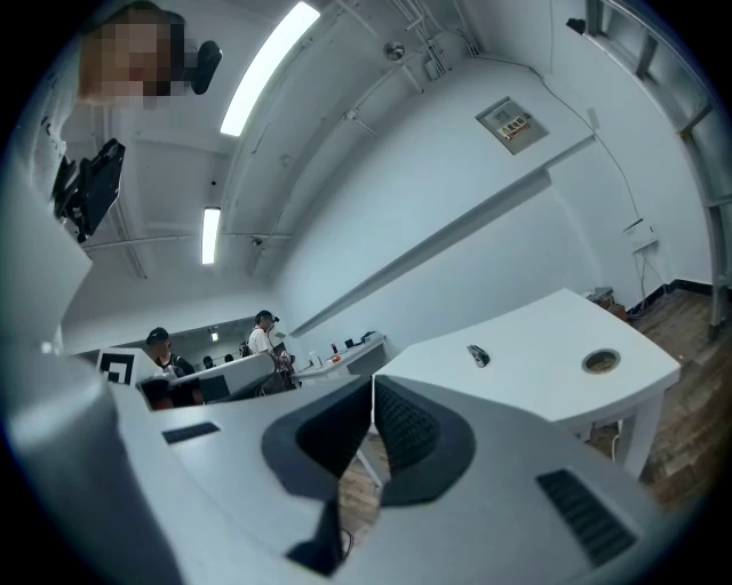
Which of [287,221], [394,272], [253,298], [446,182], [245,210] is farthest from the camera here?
[253,298]

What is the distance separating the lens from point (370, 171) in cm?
196.7

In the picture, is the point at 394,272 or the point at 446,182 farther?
the point at 394,272

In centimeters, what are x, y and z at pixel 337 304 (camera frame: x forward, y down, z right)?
(279.6, 23.6, -51.5)

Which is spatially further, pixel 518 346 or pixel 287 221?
pixel 287 221

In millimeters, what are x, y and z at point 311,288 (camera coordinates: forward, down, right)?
(3018, -29, -1039)

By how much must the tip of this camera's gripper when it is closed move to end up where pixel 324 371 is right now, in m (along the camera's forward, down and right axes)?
(1.426, 0.729, -0.424)

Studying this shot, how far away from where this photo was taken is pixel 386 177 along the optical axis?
6.042 ft

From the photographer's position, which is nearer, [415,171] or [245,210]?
[415,171]

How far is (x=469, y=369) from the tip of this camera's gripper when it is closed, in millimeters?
461

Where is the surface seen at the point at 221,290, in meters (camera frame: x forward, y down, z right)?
(3.308, 0.015, -3.450)

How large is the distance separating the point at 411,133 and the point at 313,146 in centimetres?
126.9

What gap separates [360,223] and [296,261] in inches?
68.00

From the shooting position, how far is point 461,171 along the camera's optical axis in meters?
1.345

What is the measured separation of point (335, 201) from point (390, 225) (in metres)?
1.069

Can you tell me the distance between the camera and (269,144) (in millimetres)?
1670

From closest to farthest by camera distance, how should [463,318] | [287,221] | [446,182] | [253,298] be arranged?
[446,182] → [463,318] → [287,221] → [253,298]

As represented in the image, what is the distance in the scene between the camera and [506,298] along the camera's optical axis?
1403 mm

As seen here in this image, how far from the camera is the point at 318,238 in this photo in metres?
2.737

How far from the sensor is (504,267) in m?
1.379

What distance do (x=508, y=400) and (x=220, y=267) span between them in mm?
4937

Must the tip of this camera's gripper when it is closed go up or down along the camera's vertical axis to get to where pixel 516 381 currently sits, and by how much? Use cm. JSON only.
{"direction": "down", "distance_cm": 13.7}

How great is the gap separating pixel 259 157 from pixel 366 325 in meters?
2.834

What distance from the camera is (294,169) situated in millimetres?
2145

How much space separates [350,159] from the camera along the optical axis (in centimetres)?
212.5

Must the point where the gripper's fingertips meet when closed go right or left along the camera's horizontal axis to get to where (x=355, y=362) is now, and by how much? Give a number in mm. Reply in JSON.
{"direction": "left", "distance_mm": 230}

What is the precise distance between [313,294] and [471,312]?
2468 millimetres
